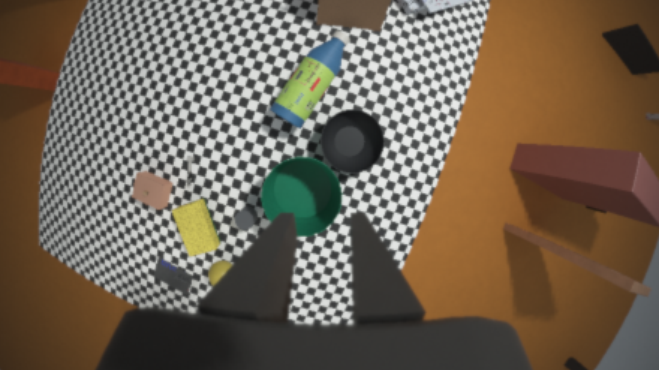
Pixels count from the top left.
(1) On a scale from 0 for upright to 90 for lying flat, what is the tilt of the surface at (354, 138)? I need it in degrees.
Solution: 89 deg
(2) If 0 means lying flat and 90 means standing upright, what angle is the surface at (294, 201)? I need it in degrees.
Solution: 0 deg
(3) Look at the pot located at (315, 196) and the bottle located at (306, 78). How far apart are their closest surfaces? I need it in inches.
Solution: 1.8 inches
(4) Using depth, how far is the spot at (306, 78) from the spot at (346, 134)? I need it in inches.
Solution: 4.9 inches
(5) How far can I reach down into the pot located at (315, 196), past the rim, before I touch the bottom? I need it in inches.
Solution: 3.0 inches
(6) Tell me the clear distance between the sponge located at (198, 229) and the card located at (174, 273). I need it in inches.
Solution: 2.3 inches
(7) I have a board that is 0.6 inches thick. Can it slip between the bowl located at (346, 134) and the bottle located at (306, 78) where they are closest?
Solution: yes
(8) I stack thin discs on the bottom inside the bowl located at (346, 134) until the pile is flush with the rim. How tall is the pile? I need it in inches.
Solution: 1.6 inches
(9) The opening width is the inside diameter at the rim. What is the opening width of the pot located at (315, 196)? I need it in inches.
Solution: 4.7 inches
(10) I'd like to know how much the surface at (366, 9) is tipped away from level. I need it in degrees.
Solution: 65 deg
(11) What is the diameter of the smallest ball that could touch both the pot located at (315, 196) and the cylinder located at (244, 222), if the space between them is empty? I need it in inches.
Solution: 1.4 inches
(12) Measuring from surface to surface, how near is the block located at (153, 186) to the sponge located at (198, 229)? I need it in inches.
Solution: 1.0 inches
